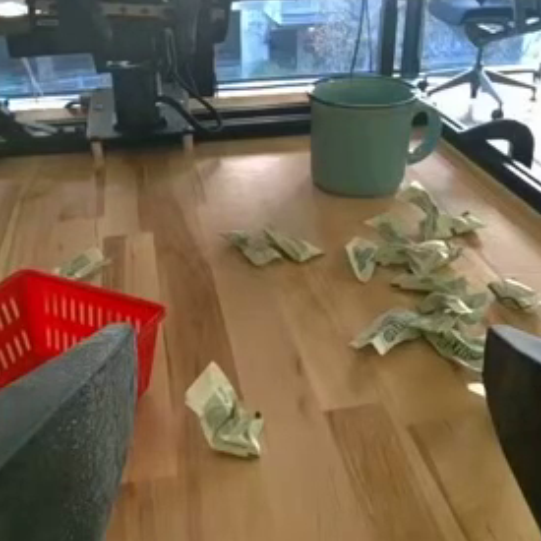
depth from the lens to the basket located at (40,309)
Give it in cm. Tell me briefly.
The basket located at (40,309) sits 41.8 centimetres from the camera.
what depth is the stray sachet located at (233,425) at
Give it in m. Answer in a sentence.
The camera sees the stray sachet located at (233,425) at a depth of 0.376 metres.
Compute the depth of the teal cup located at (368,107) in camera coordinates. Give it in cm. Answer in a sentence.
The teal cup located at (368,107) has a depth from the camera of 60.1 centimetres.
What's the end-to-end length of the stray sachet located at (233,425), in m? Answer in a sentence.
The estimated length of the stray sachet located at (233,425) is 0.054 metres.
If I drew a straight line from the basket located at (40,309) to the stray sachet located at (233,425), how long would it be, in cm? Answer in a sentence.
The direct distance between the basket located at (40,309) and the stray sachet located at (233,425) works out to 14.8 centimetres.
